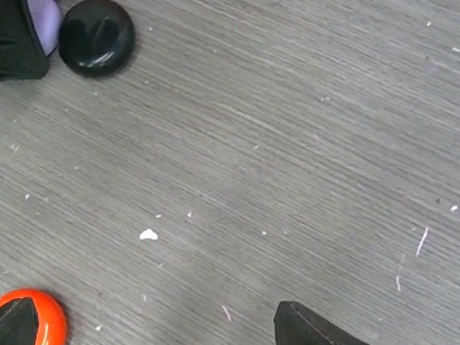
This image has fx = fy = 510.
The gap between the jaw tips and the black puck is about 216 mm.
